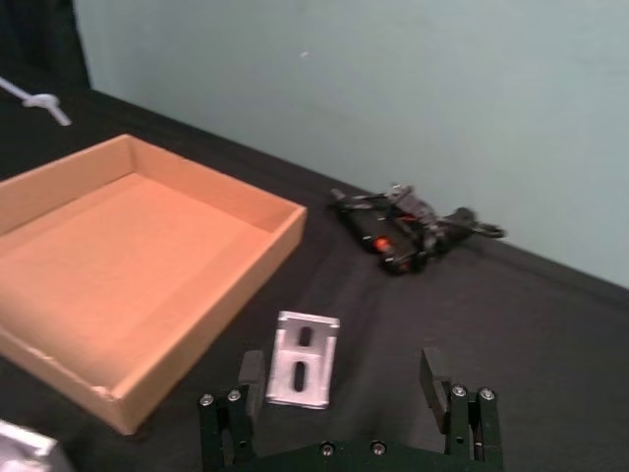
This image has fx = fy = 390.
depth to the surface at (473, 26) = 0.570 m
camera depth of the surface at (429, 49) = 0.610 m
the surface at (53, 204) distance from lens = 0.330 m
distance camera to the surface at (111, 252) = 0.306 m
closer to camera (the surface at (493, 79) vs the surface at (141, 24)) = The surface at (493, 79)
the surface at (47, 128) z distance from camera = 0.444 m
